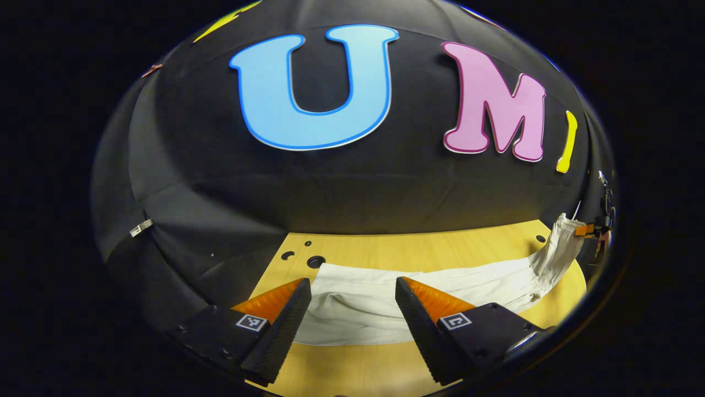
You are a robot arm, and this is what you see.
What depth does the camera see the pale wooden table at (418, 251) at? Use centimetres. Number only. 48.1
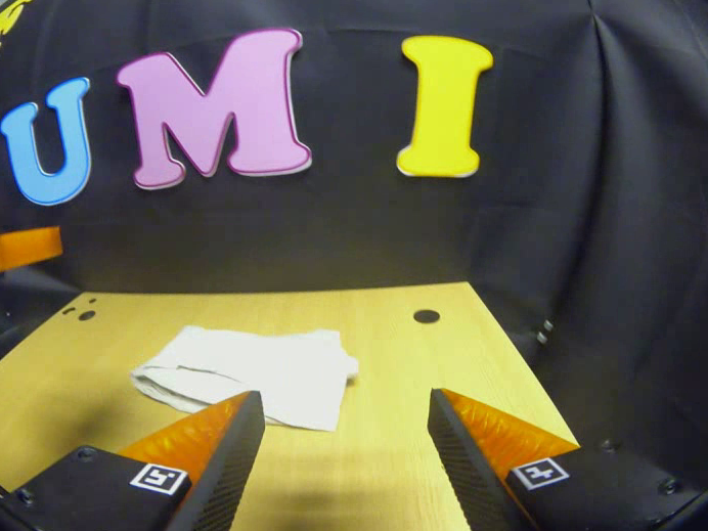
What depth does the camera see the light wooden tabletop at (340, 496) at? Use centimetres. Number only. 28.4
